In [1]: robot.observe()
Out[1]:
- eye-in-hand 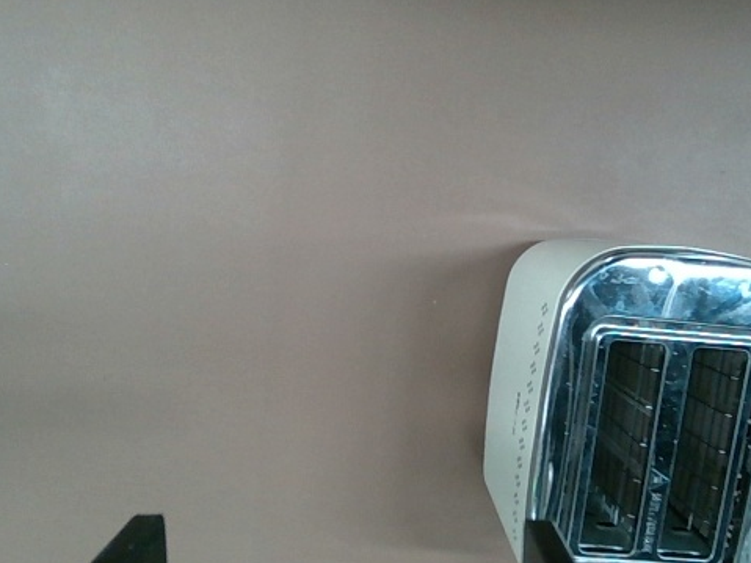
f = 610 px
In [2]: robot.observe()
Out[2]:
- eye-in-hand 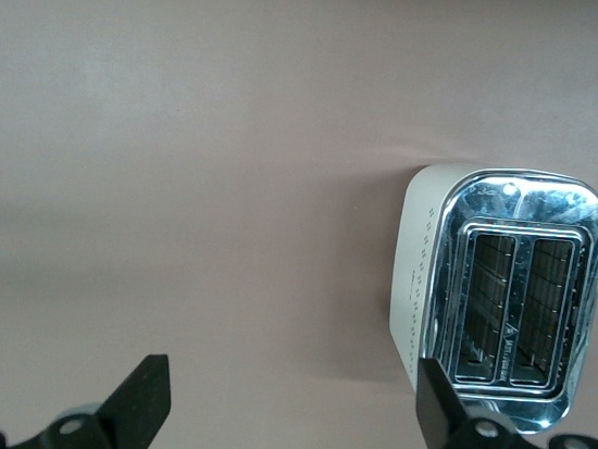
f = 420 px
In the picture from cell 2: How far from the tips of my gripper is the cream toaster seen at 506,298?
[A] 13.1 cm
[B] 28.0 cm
B
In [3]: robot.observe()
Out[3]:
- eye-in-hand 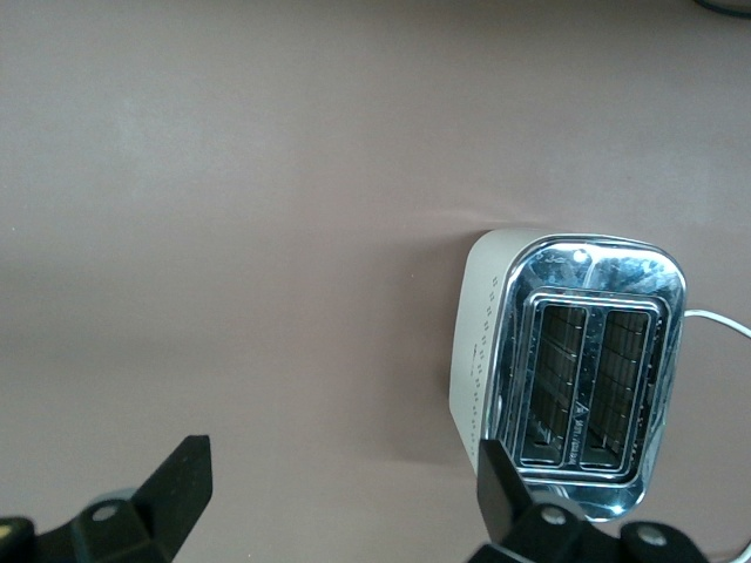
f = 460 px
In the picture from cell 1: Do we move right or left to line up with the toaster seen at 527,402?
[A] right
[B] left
A
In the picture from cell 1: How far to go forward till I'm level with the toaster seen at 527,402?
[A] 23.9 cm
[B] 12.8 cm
A
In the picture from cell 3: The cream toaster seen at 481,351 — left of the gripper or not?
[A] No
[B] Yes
A
